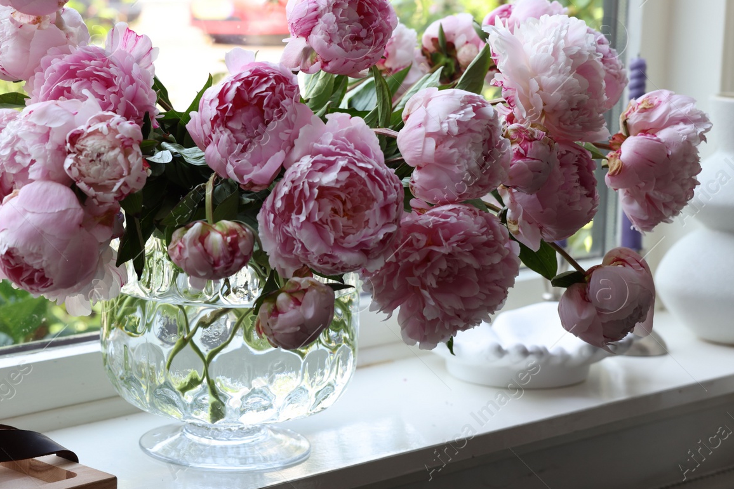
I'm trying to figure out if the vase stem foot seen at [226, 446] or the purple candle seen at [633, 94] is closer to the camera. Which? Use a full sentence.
Comparing how far the vase stem foot seen at [226, 446] and the purple candle seen at [633, 94] are from the camera, the nearer is the vase stem foot.
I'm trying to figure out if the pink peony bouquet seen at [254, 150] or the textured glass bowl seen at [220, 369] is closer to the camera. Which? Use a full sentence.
Comparing how far the pink peony bouquet seen at [254, 150] and the textured glass bowl seen at [220, 369] are from the camera, the nearer is the pink peony bouquet.
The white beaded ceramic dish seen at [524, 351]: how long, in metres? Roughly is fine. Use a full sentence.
Lengthwise, the white beaded ceramic dish seen at [524, 351] comes in at around 0.2 m.
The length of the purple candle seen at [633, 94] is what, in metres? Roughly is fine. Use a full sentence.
The true length of the purple candle seen at [633, 94], not its pixel size, is 0.2 m.
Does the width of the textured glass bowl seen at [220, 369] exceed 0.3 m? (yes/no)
no
